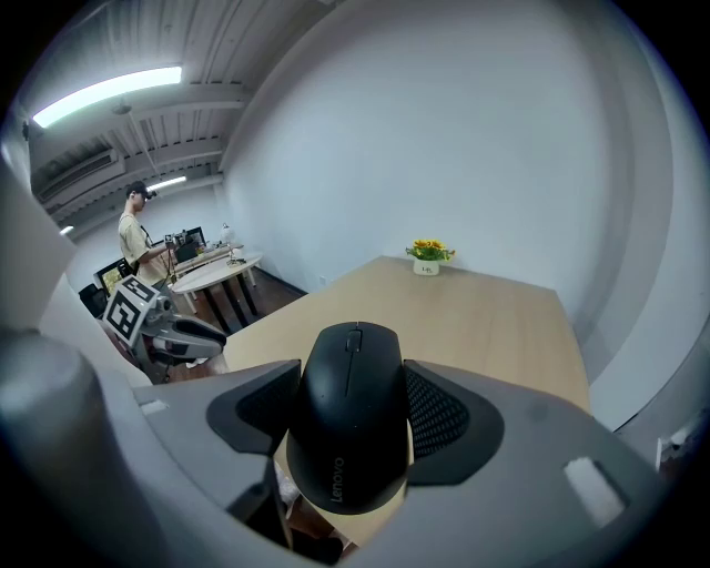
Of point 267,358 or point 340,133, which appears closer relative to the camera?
point 267,358

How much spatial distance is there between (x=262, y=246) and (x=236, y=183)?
4.816 ft

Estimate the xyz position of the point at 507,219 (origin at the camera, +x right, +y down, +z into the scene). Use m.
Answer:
(0.694, -0.287, 0.584)

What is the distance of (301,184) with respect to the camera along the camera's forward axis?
1.389 m

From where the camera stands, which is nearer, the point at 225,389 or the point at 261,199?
the point at 225,389

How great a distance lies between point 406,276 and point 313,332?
51.7 cm

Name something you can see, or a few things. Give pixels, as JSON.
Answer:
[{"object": "light shirt", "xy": [138, 240]}]

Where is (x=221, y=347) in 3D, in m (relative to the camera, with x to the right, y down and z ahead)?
(-0.216, 0.106, 0.216)

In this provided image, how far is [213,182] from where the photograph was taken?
10.569 ft

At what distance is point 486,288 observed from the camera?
607 millimetres

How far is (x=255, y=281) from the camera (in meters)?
2.890

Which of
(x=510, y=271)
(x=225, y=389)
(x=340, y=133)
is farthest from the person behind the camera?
(x=340, y=133)

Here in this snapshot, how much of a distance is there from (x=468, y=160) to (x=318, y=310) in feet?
3.124

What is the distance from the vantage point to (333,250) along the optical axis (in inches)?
56.26

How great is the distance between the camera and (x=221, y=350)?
0.704 ft

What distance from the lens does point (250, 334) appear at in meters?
0.518

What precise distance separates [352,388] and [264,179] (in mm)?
2472

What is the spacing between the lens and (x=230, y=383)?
0.061 m
